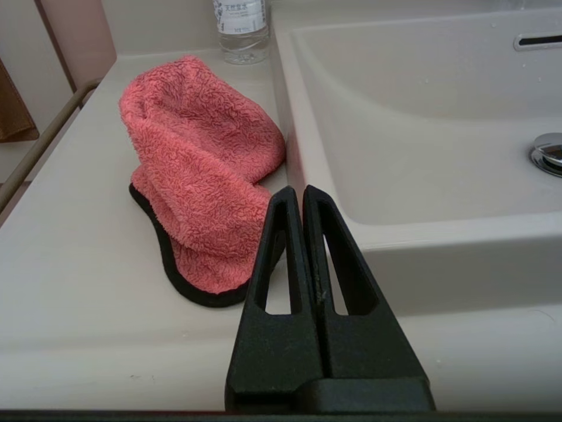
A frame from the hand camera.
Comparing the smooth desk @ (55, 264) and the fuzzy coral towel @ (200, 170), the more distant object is the smooth desk.
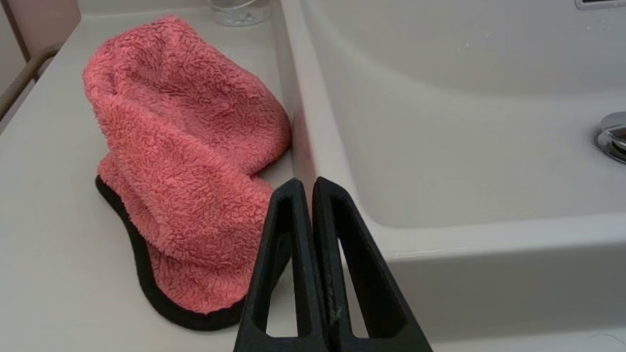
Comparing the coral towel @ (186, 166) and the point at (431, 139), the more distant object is the point at (431, 139).
